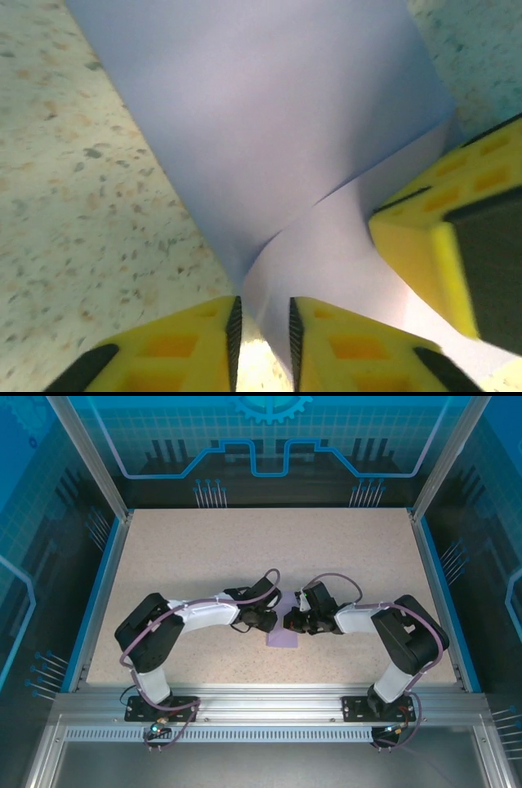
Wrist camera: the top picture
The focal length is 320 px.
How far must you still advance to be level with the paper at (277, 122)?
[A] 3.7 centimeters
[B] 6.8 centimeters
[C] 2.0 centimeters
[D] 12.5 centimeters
A
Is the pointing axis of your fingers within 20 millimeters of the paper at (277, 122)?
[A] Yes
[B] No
B
